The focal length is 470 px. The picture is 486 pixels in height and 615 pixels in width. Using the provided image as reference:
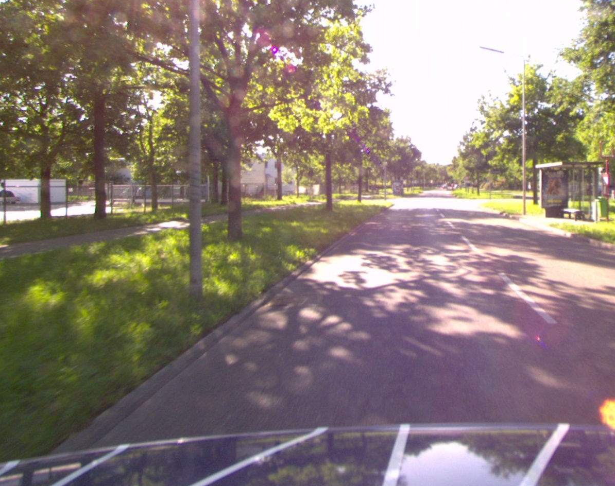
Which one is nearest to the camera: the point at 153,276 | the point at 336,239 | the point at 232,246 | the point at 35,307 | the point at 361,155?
the point at 35,307

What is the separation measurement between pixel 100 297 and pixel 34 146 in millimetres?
15888

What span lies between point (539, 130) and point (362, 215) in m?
12.9

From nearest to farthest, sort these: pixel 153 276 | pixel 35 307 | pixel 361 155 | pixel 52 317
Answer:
pixel 52 317
pixel 35 307
pixel 153 276
pixel 361 155

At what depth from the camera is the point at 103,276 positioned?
9.30 m

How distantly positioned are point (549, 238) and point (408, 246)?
494 centimetres

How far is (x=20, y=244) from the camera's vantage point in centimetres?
1423

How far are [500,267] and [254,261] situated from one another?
4949mm

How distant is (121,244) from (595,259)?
11503 millimetres

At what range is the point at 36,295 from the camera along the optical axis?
307 inches

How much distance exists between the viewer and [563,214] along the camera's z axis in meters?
19.6

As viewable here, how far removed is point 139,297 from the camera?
7372 millimetres

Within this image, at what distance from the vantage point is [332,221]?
20.6 meters

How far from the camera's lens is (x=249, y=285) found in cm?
789

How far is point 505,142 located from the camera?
26.5m

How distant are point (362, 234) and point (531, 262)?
772cm

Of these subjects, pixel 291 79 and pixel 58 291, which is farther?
pixel 291 79

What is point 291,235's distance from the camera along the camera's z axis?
15.0 metres

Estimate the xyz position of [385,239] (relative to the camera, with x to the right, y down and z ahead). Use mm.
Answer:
(2556, -100, 14559)

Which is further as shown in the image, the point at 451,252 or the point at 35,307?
the point at 451,252

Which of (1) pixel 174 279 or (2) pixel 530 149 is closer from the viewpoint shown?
(1) pixel 174 279

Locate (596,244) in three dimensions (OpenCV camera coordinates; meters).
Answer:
(7.86, 0.11, 11.44)

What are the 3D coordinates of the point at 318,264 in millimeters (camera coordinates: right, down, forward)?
(362, 452, 10535)
